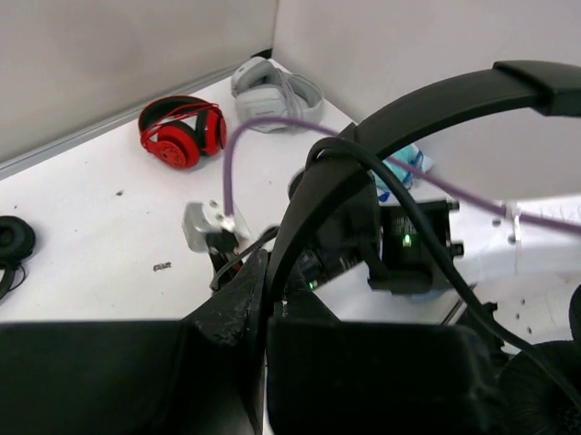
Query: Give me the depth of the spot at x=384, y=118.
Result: 0.084 m
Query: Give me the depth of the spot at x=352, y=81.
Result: 0.831 m
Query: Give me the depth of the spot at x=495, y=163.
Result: 0.690 m
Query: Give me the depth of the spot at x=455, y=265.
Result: 0.304 m
